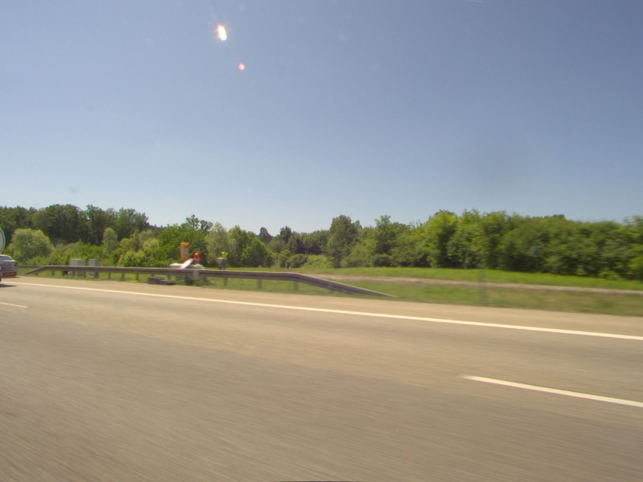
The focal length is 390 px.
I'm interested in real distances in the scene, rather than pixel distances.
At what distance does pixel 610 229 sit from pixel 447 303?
19.9 meters

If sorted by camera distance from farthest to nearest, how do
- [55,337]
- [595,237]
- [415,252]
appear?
[415,252] > [595,237] > [55,337]

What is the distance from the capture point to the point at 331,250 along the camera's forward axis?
222 ft

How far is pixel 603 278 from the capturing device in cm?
2470

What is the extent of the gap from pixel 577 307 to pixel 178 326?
10.3 metres

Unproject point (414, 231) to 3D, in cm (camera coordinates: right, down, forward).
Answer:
(1247, -115, 5322)

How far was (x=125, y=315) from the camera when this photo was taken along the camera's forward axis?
30.2ft

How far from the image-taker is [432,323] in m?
8.48

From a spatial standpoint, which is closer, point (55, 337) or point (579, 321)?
point (55, 337)

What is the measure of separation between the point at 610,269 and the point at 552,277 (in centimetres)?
368

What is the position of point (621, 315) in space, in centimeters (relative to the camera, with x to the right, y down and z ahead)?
(731, 176, 966)

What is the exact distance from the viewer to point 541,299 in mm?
13236

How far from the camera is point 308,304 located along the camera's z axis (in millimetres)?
11465

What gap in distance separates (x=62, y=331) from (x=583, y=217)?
3300 centimetres

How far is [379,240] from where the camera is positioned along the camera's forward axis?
4699 centimetres

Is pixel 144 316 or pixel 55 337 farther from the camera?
pixel 144 316

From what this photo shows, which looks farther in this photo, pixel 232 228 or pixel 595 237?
pixel 232 228

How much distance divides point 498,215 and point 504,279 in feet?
28.9

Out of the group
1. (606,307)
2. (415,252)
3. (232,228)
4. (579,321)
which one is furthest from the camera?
(232,228)

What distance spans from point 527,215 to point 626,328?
105ft

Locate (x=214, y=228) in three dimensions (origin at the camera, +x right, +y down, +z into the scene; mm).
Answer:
(-20688, -2336, 76121)

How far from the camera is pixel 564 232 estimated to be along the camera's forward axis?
89.5ft

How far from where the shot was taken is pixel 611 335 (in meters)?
7.32
